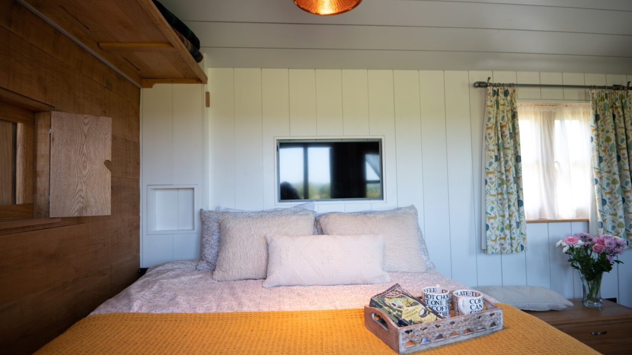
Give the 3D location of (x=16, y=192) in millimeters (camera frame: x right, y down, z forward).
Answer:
(-1180, 58, 1328)

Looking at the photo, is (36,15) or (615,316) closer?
(36,15)

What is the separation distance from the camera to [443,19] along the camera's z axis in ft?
6.58

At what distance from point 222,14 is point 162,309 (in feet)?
5.10

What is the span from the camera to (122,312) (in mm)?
1246

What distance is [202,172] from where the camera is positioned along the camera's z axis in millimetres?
2238

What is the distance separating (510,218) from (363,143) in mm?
1200

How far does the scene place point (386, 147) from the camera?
246 cm

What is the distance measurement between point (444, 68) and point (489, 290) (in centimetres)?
162

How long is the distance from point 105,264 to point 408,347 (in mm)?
1636

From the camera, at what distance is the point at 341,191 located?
2414 millimetres

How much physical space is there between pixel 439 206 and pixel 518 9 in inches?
52.5

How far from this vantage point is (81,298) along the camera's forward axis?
5.29 feet

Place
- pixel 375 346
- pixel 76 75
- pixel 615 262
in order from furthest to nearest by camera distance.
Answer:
pixel 615 262, pixel 76 75, pixel 375 346

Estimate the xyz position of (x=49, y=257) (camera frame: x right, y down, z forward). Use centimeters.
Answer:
(-111, 33, 140)

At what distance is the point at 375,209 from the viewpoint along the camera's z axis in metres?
2.42

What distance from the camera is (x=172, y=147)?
7.33ft

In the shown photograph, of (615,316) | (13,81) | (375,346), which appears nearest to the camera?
(375,346)

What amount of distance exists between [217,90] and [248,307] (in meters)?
1.59

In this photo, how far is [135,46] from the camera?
1.66 metres

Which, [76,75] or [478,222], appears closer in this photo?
[76,75]

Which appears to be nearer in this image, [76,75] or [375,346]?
[375,346]

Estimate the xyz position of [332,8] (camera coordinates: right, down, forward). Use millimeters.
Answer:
(69, -692, 1376)
